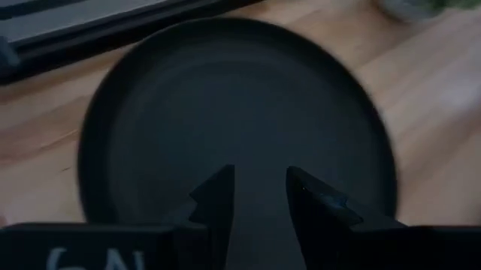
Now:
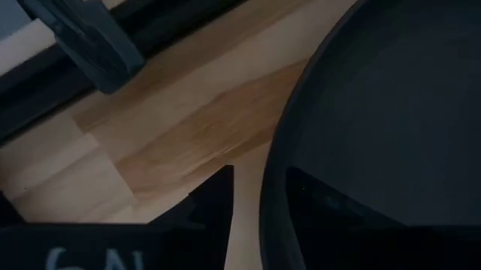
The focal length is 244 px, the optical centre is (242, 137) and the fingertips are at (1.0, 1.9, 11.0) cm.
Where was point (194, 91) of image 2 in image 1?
[60, 96]
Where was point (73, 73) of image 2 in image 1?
out of view
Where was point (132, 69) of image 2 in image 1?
[12, 66]
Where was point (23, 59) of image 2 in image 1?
out of view
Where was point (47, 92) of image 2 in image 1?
out of view
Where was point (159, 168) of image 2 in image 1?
[21, 142]
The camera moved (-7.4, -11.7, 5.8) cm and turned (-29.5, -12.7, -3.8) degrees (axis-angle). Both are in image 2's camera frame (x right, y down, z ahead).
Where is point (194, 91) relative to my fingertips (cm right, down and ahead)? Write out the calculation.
Match in image 1: (60, 96)
Lens distortion: small
With the camera's turn undone = (60, 96) rotated by (29.5, 12.7, 3.8) degrees = (108, -55)
Shift in y = -55 - 91 = -146 px
Pixels from centre = -55 - 137 = -192 px
Depth = (focal length * move down - pixels from centre * move ahead) / shift = (244 * (-11.7) - (-192) * 5.8) / (-146) = (-2854.8 - (-1113.6)) / (-146) = -1741.2 / (-146) = 11.9 cm
Right of the camera = (x - centre x) * depth / focal length = (194 - 242) * 11.9 / 244 = -2.3 cm
Down from the camera = (y - centre y) * depth / focal length = (91 - 137) * 11.9 / 244 = -2.2 cm
Offset = (right, down, depth) - fingertips = (-2.3, -2.2, 11.9) - (1.0, 1.9, 11.0) = (-3.3, -4.1, 0.9) cm
Would closing now pinch that exact spot? no
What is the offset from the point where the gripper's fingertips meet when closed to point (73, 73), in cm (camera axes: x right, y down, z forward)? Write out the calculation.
Match in image 1: out of view, so can't triangulate
Estimated depth: about 10.7 cm
Right of the camera = (x - centre x) * depth / focal length = (73 - 242) * 10.7 / 244 = -7.4 cm
Down from the camera = (y - centre y) * depth / focal length = (73 - 137) * 10.7 / 244 = -2.8 cm
Offset = (right, down, depth) - fingertips = (-7.4, -2.8, 10.7) - (1.0, 1.9, 11.0) = (-8.4, -4.7, -0.3) cm
Would closing now pinch that exact spot? no
